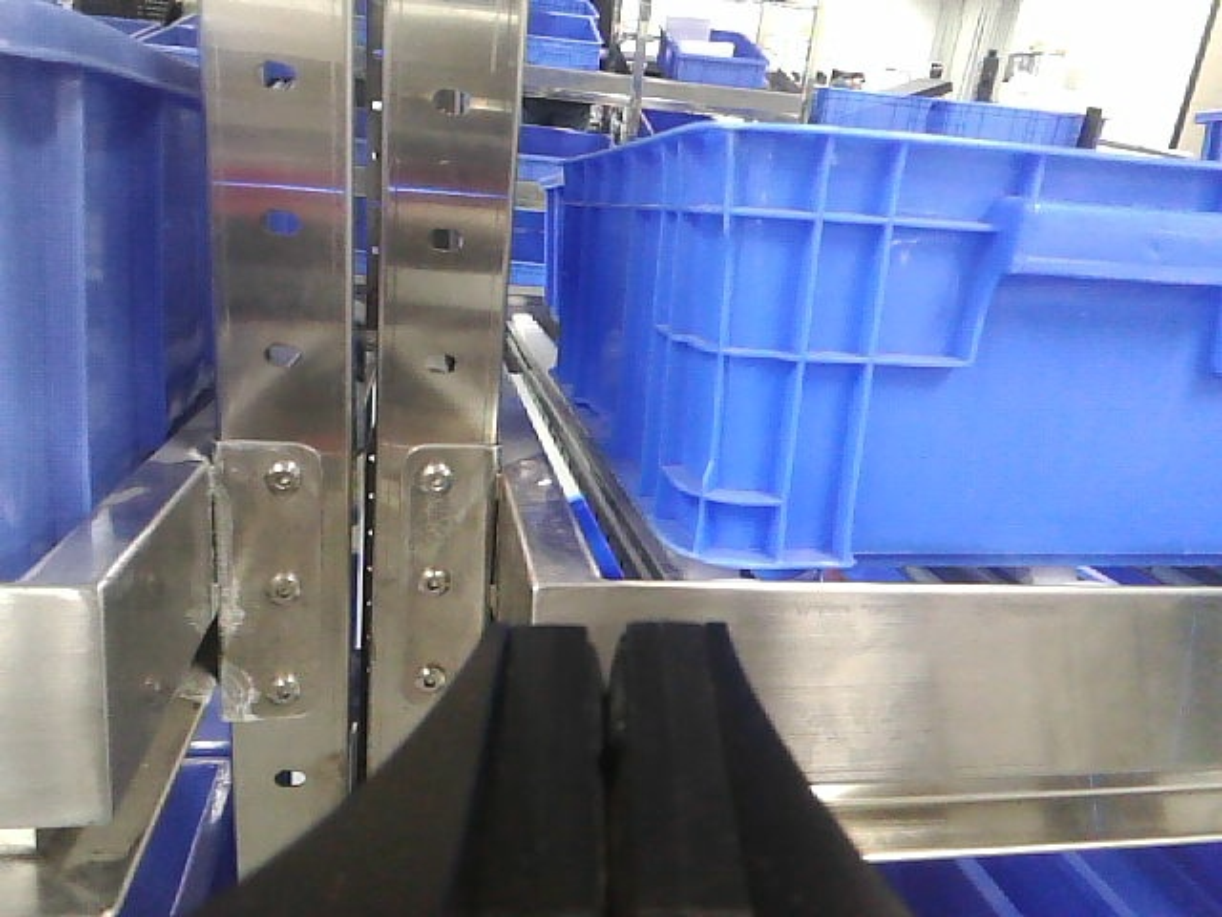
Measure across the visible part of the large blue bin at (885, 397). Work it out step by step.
Physical span ≈ 17.6 cm
Edges: (885, 134), (885, 560)
Span in pixels = 560 - 134 = 426 px
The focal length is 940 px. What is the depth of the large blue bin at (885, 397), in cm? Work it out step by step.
Distance from the camera = focal length × physical span / span in pixels = 940 × 17.6 / 426 = 38.8 cm
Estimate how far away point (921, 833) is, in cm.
34.4
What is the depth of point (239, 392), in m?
0.378
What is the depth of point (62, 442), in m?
0.315
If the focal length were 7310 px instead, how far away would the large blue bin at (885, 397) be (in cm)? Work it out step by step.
Distance from the camera = focal length × physical span / span in pixels = 7310 × 17.6 / 426 = 302.0 cm
